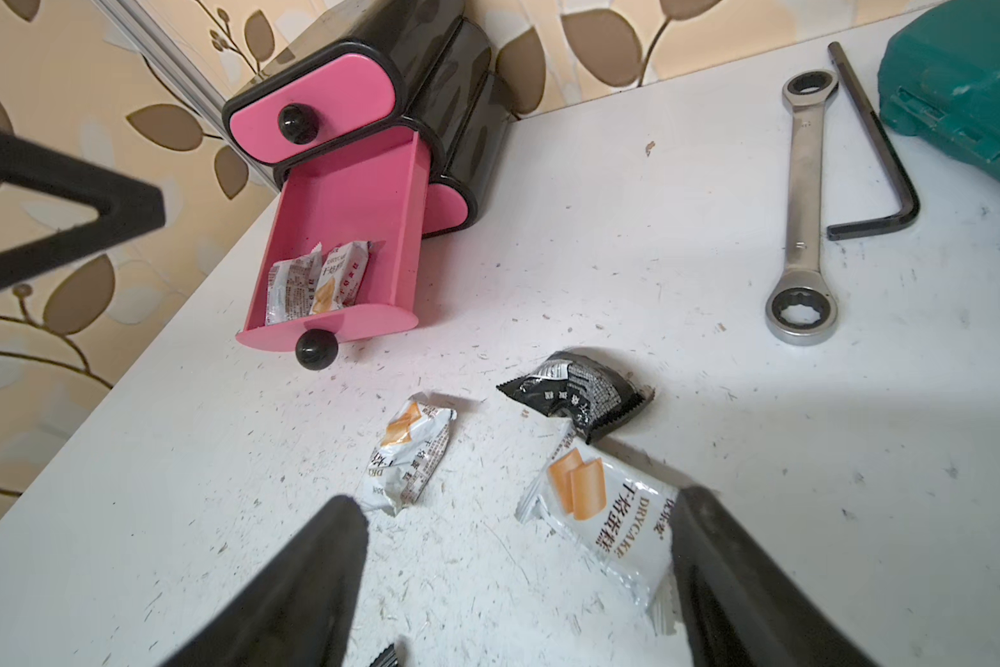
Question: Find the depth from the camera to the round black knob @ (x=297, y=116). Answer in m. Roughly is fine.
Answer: Estimated at 0.35 m.

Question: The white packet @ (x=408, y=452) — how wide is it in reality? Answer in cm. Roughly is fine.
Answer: 4 cm, roughly.

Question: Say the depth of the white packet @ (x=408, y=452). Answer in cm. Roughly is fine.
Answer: About 28 cm from the camera.

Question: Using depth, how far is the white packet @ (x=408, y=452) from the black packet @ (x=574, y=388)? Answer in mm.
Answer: The distance is about 121 mm.

